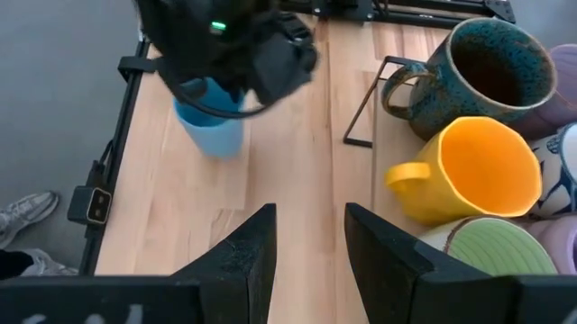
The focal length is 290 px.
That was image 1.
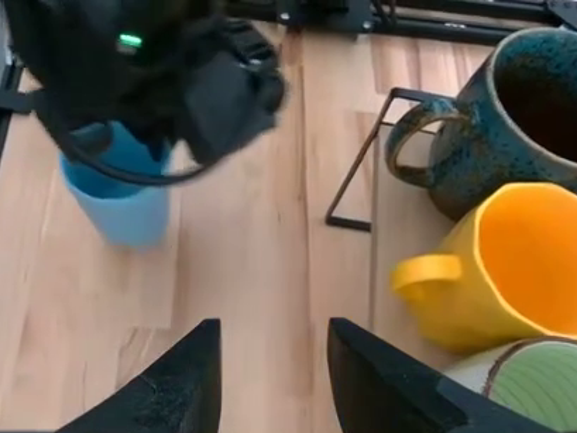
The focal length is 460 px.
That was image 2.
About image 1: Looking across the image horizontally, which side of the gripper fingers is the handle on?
right
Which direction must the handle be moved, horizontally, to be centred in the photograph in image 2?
left
